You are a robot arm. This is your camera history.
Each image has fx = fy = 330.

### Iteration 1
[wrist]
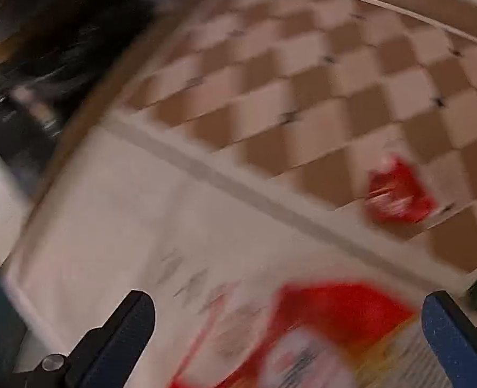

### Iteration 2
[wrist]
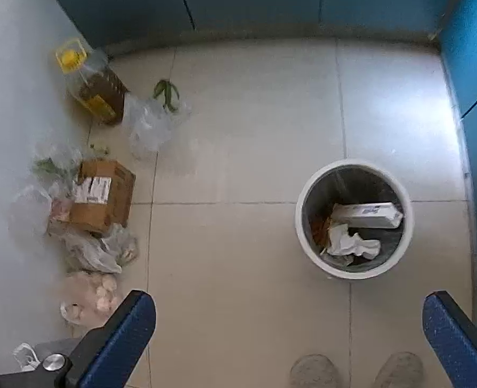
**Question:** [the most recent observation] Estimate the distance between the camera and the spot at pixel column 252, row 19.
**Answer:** Somewhere near 93.5 centimeters.

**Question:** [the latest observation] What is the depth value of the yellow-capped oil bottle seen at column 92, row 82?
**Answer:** Maybe 90.2 centimeters.

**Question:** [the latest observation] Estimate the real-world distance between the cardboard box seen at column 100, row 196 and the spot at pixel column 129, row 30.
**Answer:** Roughly 59.1 centimeters in a straight line.

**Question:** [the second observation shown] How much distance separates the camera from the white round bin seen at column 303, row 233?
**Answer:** Approximately 64.1 centimeters.

